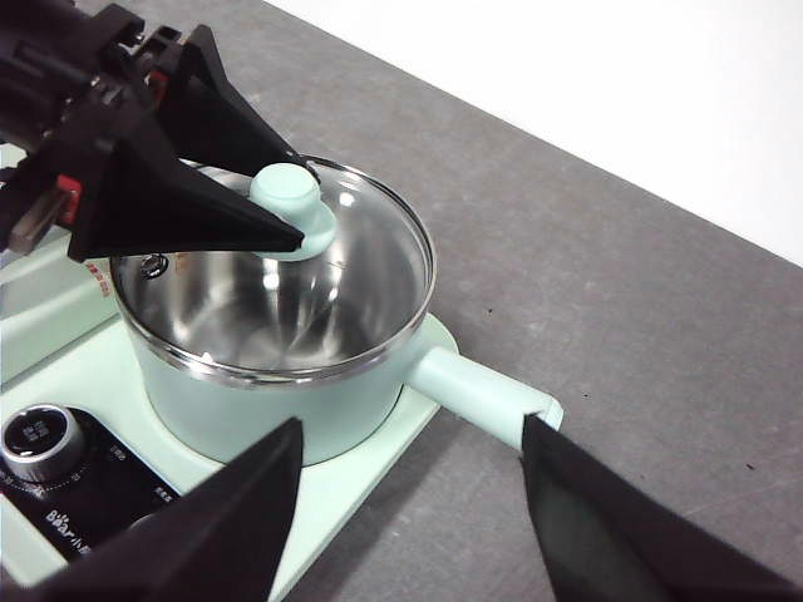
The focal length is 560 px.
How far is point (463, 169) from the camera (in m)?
0.63
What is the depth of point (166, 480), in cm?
28.8
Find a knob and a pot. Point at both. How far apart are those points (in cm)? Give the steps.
Knob: at (43, 438), depth: about 27.0 cm
Pot: at (252, 341), depth: about 28.5 cm
Difference in the image plane: about 10.6 cm
Depth difference = 28.5 - 27.0 = 1.5 cm
Total distance = sqrt(difference in the image plane^2 + depth difference^2) = sqrt(10.6^2 + 1.5^2) = 10.7 cm
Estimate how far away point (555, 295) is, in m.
0.52
